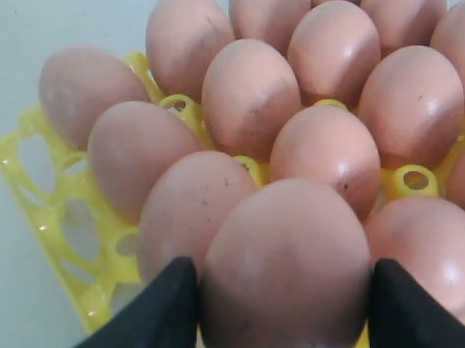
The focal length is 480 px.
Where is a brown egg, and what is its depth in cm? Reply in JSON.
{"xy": [84, 81], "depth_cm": 19.5}
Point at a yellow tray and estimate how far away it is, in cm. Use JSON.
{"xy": [89, 279], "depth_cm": 18.5}
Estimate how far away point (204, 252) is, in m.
0.14
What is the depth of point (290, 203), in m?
0.11
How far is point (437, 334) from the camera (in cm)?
8.4
